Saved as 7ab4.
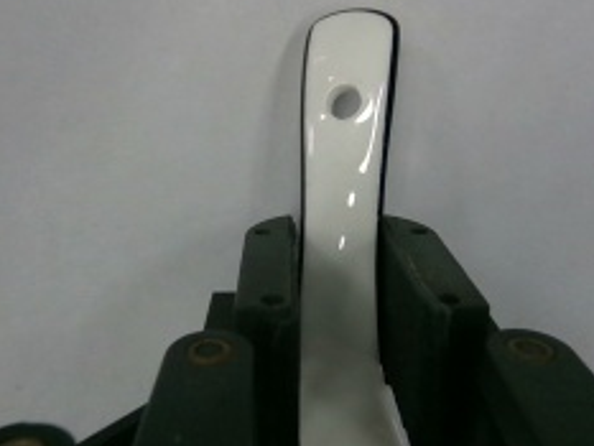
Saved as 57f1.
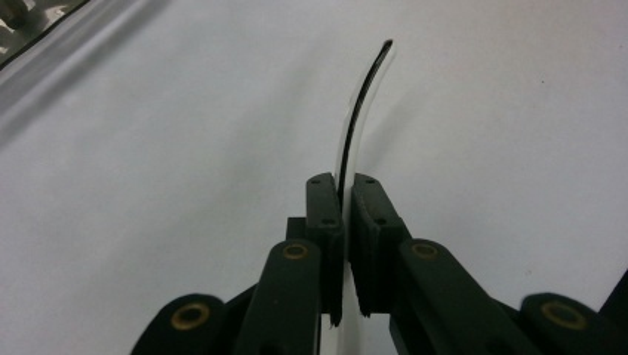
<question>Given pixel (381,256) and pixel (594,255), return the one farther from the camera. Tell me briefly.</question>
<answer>Pixel (594,255) is the more distant one.</answer>
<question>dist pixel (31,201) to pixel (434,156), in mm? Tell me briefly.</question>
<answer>172 millimetres or so.</answer>
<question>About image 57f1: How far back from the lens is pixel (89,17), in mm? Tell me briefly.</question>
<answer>Pixel (89,17) sits about 143 millimetres away.</answer>
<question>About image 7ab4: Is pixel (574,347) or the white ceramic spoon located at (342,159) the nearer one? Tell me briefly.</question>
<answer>Should be the white ceramic spoon located at (342,159).</answer>
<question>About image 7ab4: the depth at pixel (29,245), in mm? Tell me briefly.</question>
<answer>About 108 millimetres.</answer>
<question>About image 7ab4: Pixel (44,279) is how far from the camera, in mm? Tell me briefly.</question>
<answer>108 millimetres.</answer>
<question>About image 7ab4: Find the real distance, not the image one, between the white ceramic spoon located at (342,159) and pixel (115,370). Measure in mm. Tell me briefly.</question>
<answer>I'd say 61 millimetres.</answer>
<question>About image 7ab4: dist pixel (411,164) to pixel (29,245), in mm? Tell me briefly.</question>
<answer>Close to 78 millimetres.</answer>
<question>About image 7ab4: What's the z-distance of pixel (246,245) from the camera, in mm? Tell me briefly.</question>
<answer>Around 89 millimetres.</answer>
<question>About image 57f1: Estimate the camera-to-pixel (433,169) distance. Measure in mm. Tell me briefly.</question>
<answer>I'd say 146 millimetres.</answer>
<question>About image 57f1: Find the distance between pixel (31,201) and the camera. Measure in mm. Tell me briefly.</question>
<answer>Approximately 130 millimetres.</answer>
